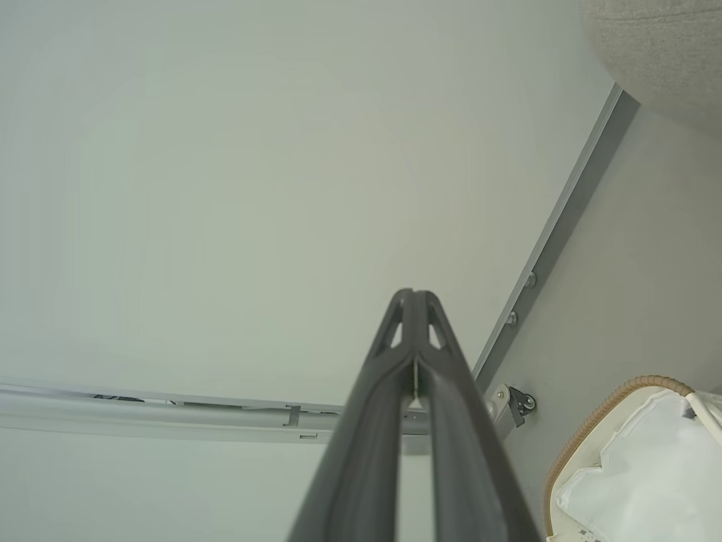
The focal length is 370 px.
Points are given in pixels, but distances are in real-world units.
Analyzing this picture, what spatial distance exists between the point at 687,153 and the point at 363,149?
48.6 cm

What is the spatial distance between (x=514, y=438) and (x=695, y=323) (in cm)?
47.7

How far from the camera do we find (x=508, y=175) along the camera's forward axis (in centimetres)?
61.8

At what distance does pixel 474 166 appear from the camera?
0.61m

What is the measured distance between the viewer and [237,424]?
818 mm

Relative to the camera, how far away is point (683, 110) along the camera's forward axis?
244 mm

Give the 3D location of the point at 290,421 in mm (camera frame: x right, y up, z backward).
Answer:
(-155, -338, -844)

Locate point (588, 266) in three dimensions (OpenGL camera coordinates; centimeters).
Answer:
(42.6, 0.9, -64.5)

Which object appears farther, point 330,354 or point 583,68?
point 330,354

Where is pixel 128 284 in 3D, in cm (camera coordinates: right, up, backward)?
(-40.8, -2.3, -69.3)

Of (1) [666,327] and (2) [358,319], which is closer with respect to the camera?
(1) [666,327]

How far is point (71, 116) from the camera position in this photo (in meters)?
0.55

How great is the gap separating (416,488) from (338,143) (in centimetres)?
67.8

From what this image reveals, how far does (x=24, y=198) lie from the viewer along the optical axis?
23.62 inches

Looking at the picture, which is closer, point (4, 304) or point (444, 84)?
point (444, 84)

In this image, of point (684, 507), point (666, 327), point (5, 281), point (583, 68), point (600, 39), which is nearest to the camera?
point (600, 39)

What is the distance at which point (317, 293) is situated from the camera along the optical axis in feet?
2.41

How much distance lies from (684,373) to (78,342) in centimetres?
102.2

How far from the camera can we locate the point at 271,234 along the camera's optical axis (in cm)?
66.5

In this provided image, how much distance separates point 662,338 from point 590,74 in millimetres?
416

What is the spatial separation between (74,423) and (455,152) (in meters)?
0.83

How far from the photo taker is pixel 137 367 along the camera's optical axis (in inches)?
31.48

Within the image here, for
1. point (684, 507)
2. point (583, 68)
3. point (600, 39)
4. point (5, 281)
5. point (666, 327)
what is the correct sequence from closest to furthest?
1. point (600, 39)
2. point (684, 507)
3. point (666, 327)
4. point (583, 68)
5. point (5, 281)
